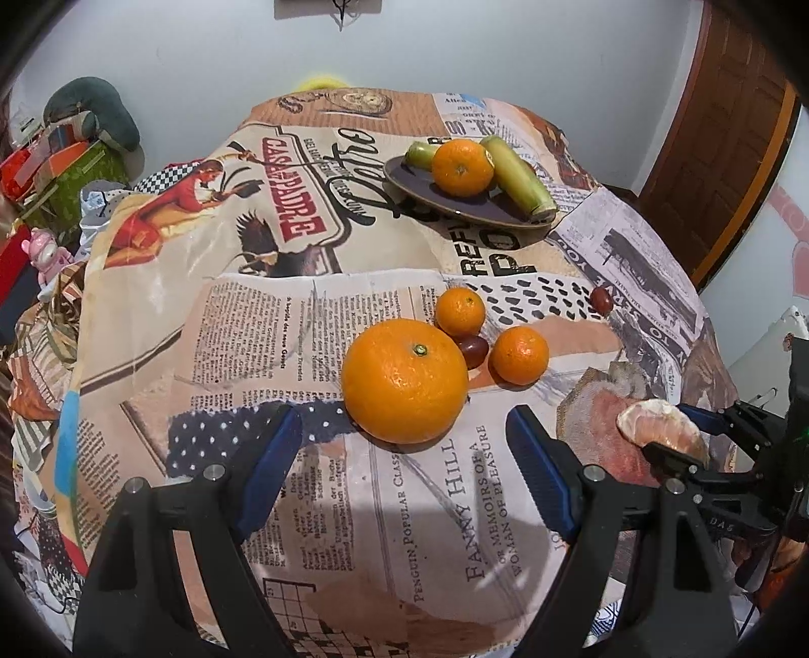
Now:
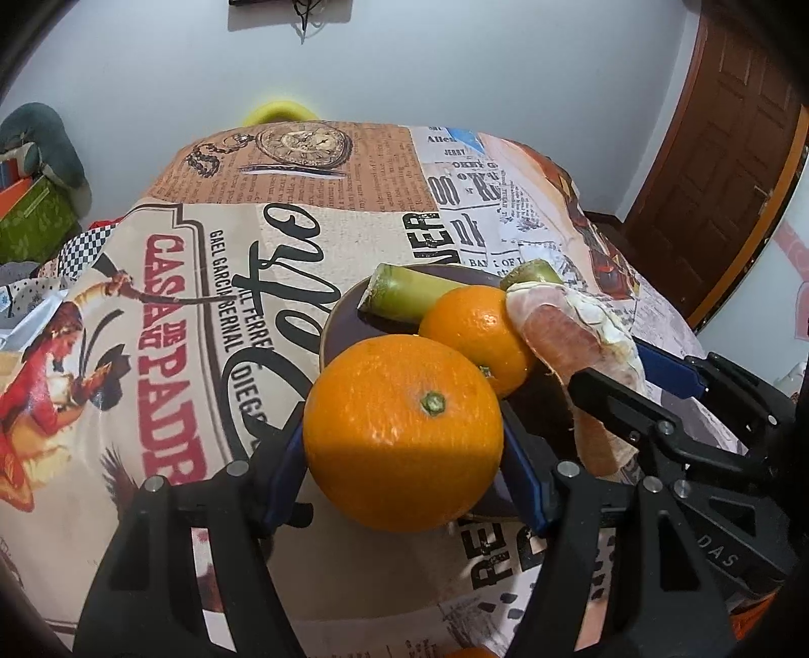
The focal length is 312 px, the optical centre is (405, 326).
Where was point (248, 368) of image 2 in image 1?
[341, 181]
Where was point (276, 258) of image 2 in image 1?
[349, 150]
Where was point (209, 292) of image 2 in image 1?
[309, 161]
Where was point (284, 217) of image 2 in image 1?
[351, 134]
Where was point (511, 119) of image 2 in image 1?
[526, 96]
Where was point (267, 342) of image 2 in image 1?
[350, 175]
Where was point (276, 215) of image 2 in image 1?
[346, 133]
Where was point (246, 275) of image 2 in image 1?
[331, 156]
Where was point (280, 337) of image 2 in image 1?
[358, 175]
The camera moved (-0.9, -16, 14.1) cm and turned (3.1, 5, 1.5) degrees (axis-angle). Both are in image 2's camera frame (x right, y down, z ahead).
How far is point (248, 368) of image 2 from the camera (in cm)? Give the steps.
Match in image 1: (341, 181)
Lens distortion: too large to triangulate
Depth by eye ≈ 16.1 cm
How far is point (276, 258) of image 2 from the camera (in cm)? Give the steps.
Match in image 1: (349, 150)
Lens distortion: too large to triangulate
Depth by eye ≈ 23.9 cm
